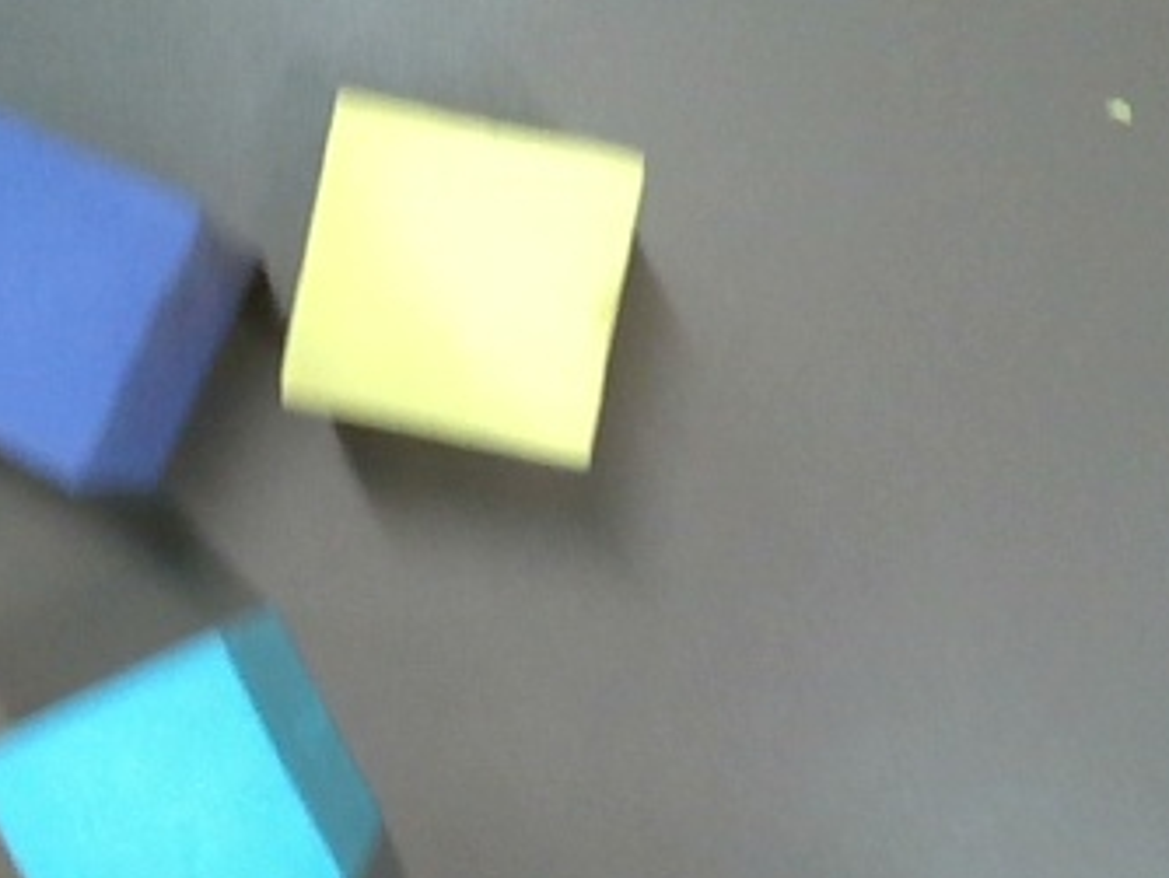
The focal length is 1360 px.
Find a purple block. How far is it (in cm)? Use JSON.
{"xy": [29, 292], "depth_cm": 26.6}
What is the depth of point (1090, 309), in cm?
31.7
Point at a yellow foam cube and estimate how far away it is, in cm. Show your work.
Position in the image: (467, 239)
Opposite edges: (430, 435), (495, 123)
Size in pixels = √((495 - 430)² + (435 - 123)²) = 319 px
Physical size ≈ 6.1 cm
Distance = focal length · physical size / size in pixels = 1360 · 6.1 / 319 = 26.0 cm
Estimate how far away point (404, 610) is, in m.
0.329
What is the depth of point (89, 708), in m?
0.274
